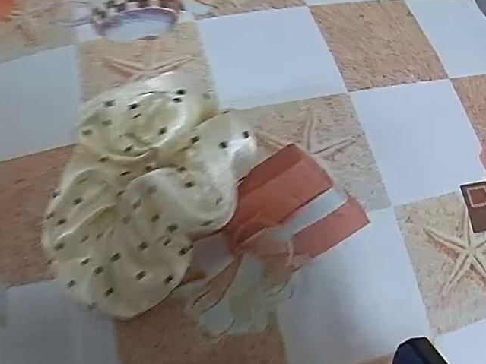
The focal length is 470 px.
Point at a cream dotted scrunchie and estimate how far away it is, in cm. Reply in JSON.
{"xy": [119, 207], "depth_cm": 17.8}
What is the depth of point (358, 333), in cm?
18.4
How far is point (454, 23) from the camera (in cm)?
24.4
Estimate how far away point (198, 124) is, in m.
0.172
